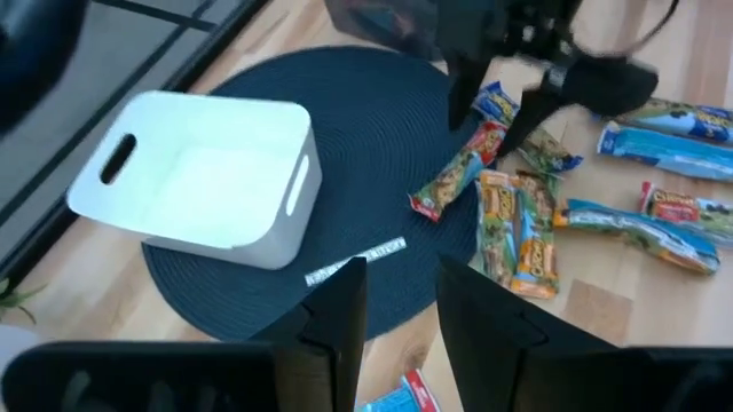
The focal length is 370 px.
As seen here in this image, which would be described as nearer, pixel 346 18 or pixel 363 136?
pixel 363 136

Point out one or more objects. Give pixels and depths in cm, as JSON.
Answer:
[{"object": "blue-and-white bar", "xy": [401, 394], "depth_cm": 27.7}]

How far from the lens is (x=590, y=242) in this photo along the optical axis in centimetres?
32.8

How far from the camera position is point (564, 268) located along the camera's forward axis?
1.050 ft

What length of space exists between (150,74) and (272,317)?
75.82 inches

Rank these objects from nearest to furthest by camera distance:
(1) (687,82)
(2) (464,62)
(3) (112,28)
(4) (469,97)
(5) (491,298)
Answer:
(5) (491,298), (2) (464,62), (4) (469,97), (1) (687,82), (3) (112,28)

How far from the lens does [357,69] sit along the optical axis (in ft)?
1.52

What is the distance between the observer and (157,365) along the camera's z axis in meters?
0.04

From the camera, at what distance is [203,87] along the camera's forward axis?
0.49 metres

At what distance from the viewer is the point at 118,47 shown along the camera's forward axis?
1938 mm

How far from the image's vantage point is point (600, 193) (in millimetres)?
348

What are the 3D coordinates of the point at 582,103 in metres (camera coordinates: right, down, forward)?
(0.138, -0.068, 0.237)

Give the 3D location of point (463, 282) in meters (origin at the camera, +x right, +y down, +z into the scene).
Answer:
(0.022, 0.017, 0.085)

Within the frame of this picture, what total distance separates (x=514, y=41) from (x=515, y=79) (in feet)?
0.72

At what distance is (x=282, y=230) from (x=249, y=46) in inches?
13.07

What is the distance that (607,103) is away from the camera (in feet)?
0.75

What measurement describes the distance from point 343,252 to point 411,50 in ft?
0.89

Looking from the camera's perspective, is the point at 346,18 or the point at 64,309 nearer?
the point at 64,309
